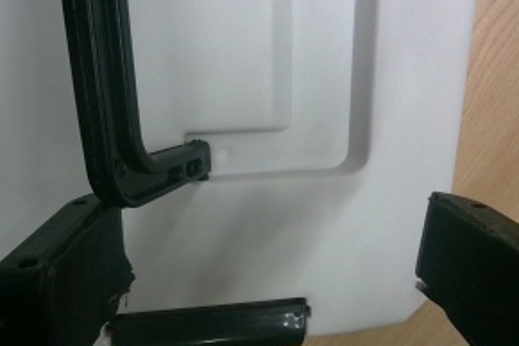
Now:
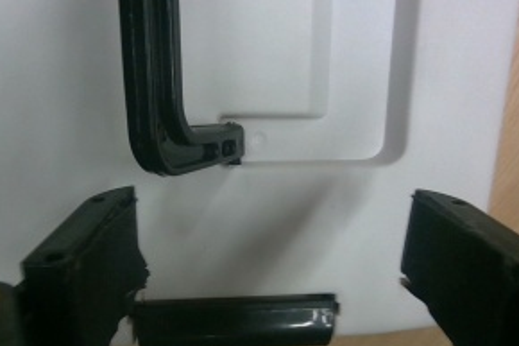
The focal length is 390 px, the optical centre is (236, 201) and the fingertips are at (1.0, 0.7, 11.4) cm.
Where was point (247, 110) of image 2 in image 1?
[212, 127]
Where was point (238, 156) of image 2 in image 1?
[205, 172]
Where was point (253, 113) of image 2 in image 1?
[217, 130]
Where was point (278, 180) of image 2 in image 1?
[246, 192]
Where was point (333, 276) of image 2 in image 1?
[304, 282]
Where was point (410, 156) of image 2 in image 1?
[375, 162]
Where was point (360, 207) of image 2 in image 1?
[329, 214]
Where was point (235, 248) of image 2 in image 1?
[208, 259]
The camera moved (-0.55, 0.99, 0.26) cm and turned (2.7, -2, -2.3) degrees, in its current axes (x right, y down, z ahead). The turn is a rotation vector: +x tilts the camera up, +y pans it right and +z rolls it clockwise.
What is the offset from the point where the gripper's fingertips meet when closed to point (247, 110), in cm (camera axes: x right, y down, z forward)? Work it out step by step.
In image 1: (212, 127)
Lens distortion: small
Without the rotation = (212, 127) rotated by (-2.7, 2, 2.3) degrees = (228, 145)
Disparity in y = 145 - 110 = 35 px
Pixels from centre = 145 - 201 = -56 px
Depth = (focal length * move down - pixels from centre * move ahead) / disparity = (390 * 0.99 - (-56) * 0.26) / 35 = (386.1 - (-14.56)) / 35 = 400.66 / 35 = 11.4 cm
Right of the camera = (x - centre x) * depth / focal length = (247 - 236) * 11.4 / 390 = 0.3 cm
Down from the camera = (y - centre y) * depth / focal length = (110 - 201) * 11.4 / 390 = -2.7 cm
Offset = (right, down, depth) - fingertips = (0.3, -2.7, 11.4) - (1.0, 0.7, 11.4) = (-0.7, -3.4, 0.0) cm
Between the fingers? no
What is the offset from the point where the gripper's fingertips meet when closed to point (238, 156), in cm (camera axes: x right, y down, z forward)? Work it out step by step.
In image 1: (205, 172)
Lens distortion: small
Without the rotation = (205, 172) rotated by (-2.7, 2, 2.3) degrees = (220, 190)
Disparity in y = 190 - 156 = 34 px
Pixels from centre = 190 - 201 = -11 px
Depth = (focal length * move down - pixels from centre * move ahead) / disparity = (390 * 0.99 - (-11) * 0.26) / 34 = (386.1 - (-2.86)) / 34 = 388.96 / 34 = 11.4 cm
Right of the camera = (x - centre x) * depth / focal length = (238 - 236) * 11.4 / 390 = 0.1 cm
Down from the camera = (y - centre y) * depth / focal length = (156 - 201) * 11.4 / 390 = -1.3 cm
Offset = (right, down, depth) - fingertips = (0.1, -1.3, 11.4) - (1.0, 0.7, 11.4) = (-0.9, -2.0, 0.0) cm
Between the fingers? no
